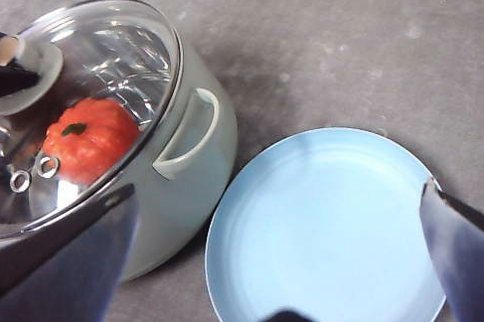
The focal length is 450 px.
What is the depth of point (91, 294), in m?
0.104
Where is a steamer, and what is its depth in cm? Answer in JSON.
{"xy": [178, 190], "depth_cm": 34.7}
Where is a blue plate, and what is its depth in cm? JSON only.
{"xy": [322, 231], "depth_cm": 38.0}
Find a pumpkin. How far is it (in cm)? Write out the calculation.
Pixel: (88, 138)
Endpoints: (60, 166), (121, 105)
Span in pixels = sqrt((121 - 60)**2 + (166 - 105)**2) = 86 px
Real span ~ 7.4 cm
Distance = focal length * real span / span in pixels = 450 * 7.4 / 86 = 38.7 cm
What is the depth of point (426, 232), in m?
0.128
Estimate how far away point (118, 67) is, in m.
0.463
